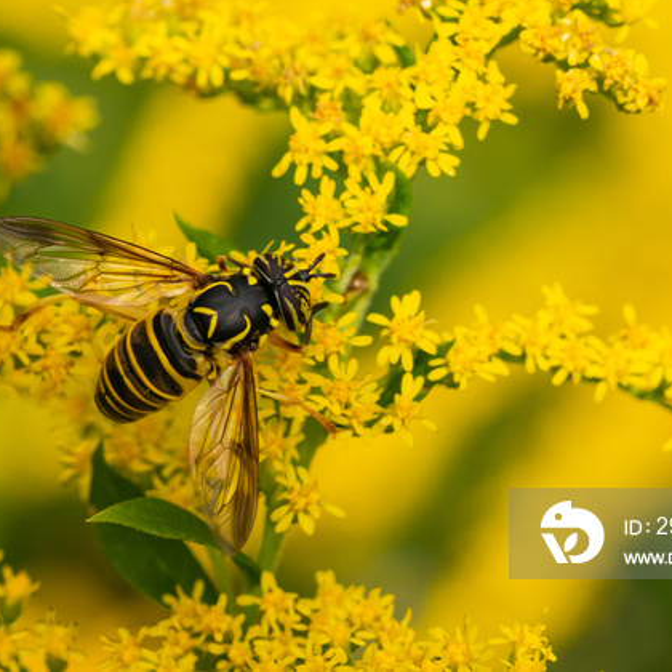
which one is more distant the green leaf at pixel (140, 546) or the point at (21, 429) the point at (21, 429)
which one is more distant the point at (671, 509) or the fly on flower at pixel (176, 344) the point at (671, 509)
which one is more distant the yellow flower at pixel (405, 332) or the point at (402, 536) the point at (402, 536)
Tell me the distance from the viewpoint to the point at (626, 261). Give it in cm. approximately 13.4 cm
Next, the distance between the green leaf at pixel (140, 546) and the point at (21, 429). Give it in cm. approximately 3.2 cm
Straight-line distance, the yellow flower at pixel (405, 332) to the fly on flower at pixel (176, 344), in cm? approximately 1.3 cm
